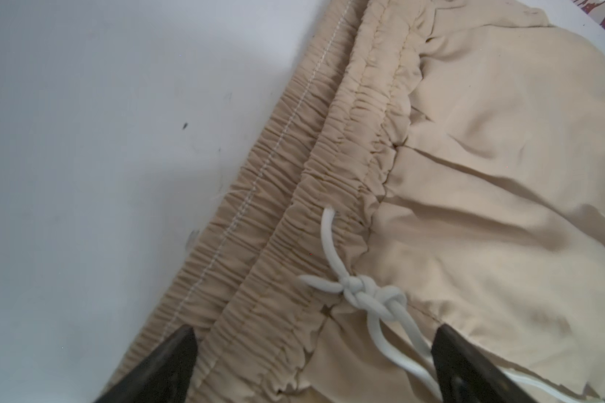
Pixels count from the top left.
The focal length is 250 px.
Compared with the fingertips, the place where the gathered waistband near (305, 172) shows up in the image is higher.
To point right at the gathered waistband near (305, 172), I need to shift 0.2 centimetres to the left and 4.4 centimetres up.
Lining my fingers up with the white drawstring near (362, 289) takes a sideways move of 2.5 centimetres to the right.
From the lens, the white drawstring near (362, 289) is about 11.9 centimetres away.
